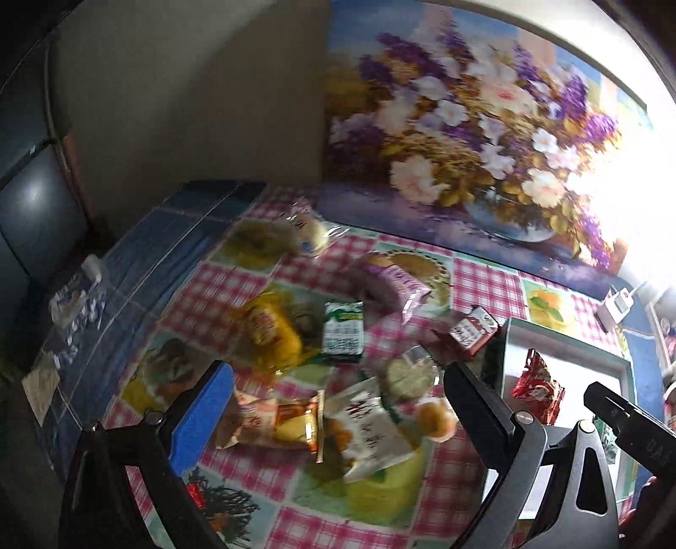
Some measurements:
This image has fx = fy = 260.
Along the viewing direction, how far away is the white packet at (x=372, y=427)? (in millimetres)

207 mm

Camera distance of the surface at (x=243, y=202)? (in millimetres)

483 mm

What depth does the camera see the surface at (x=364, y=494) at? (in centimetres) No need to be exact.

18 cm

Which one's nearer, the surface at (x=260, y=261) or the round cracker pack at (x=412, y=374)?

The round cracker pack at (x=412, y=374)

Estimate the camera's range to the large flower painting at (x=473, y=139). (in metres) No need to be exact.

0.28 m

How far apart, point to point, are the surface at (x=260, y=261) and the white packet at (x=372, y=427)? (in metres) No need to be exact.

0.27 m

